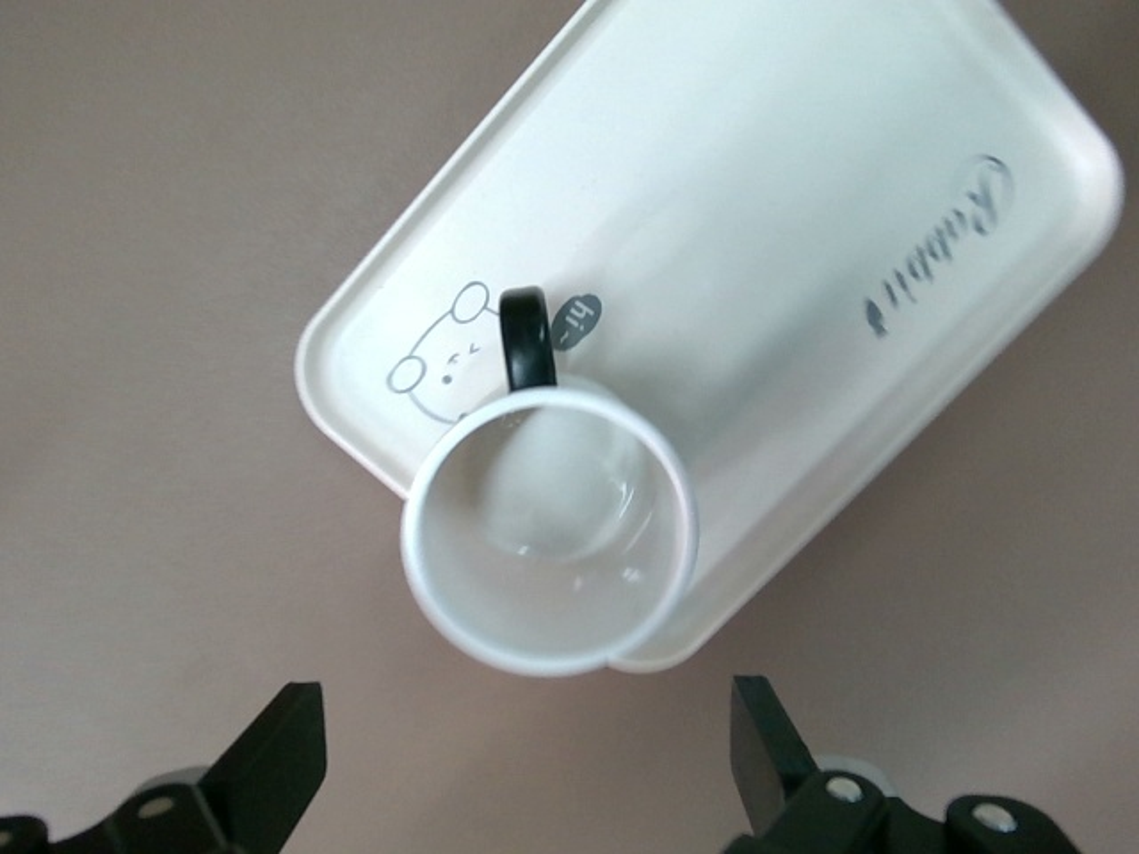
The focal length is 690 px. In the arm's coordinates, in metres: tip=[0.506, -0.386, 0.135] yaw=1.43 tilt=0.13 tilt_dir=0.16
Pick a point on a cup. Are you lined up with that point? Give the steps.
Cup: at (549, 536)
Going straight down, the gripper lands at: (539, 504)
Offset right in the picture ≈ 0.003 m
Offset up in the picture ≈ -0.015 m
Picture right, in the arm's axes = (cos(yaw), sin(yaw)) = (cos(1.43), sin(1.43)) = (0.140, 0.990)
Picture up, in the arm's axes = (-sin(yaw), cos(yaw)) = (-0.990, 0.140)
Move = offset right * picture right + offset up * picture up = 0.003 * (0.140, 0.990) + (-0.015) * (-0.990, 0.140) = (0.015, 0.001) m
Target = tip + move = (0.506, -0.386) + (0.015, 0.001) = (0.521, -0.385) m
Distance to move = sqrt(0.015^2 + 0.001^2) = 0.015 m
Lined up (within 0.02 m)? 0.015 < 0.02, so yes
